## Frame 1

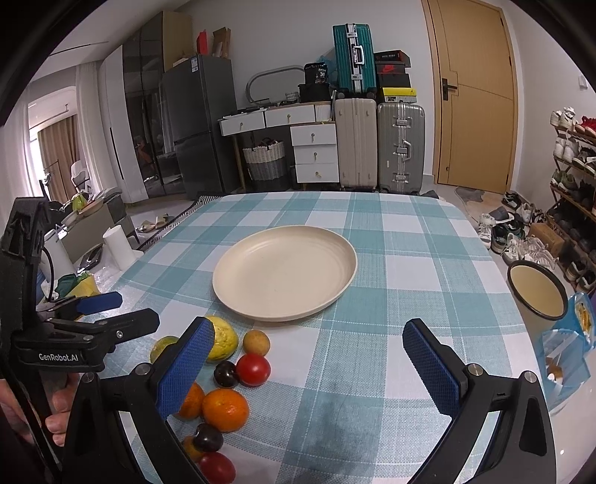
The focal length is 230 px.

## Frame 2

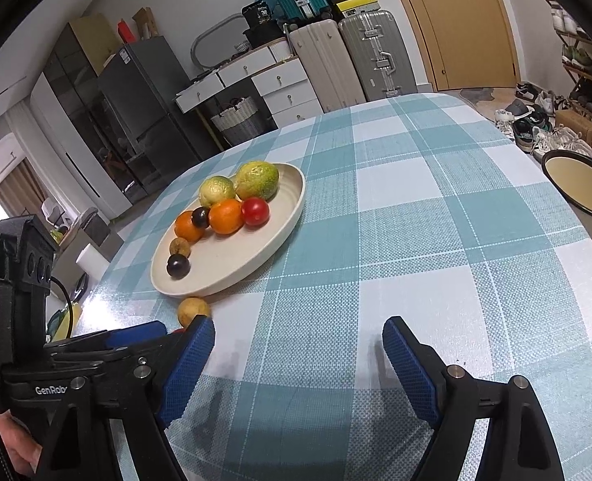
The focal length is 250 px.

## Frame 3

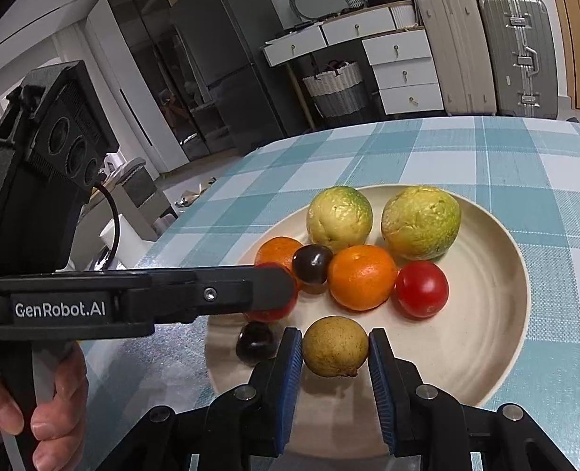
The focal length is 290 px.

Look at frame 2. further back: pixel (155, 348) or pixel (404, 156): pixel (404, 156)
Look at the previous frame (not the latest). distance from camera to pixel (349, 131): 359 mm
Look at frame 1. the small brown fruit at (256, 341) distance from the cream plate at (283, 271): 129 mm
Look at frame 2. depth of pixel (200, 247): 280 mm
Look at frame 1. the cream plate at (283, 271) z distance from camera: 322 mm
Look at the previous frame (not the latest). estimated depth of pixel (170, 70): 1571 mm
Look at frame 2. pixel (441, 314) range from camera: 125 mm
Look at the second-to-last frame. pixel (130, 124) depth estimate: 1684 mm
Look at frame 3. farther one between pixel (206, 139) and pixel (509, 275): pixel (206, 139)
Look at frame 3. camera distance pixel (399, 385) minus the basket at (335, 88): -1435 mm
